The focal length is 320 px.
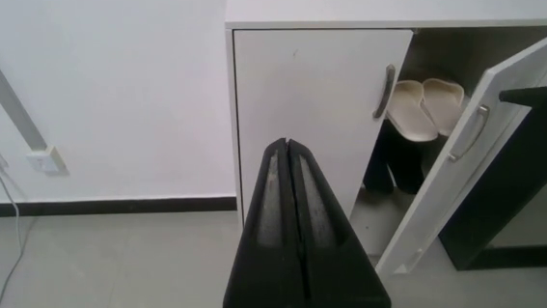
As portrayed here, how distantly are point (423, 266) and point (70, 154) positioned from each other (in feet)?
3.894

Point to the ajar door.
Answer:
(494, 151)

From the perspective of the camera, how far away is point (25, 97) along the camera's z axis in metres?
0.803

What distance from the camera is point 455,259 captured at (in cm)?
102.8

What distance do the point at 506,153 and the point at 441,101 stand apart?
1.017 ft

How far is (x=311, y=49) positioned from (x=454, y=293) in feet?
3.152

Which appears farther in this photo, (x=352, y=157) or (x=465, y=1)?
(x=352, y=157)

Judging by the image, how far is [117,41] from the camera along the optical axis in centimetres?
72.9

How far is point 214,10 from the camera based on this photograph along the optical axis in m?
0.698

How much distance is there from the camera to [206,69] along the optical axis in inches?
31.04

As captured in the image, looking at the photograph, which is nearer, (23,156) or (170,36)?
(170,36)

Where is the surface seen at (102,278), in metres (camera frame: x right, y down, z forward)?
(-0.545, 0.397, 0.972)

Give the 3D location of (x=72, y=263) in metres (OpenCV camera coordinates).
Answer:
(-0.663, 0.360, 1.003)

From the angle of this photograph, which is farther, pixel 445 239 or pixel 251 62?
pixel 445 239

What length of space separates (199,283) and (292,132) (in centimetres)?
66.4

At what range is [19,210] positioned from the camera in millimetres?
1092

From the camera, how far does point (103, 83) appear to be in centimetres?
79.5

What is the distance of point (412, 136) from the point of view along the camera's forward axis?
587 millimetres
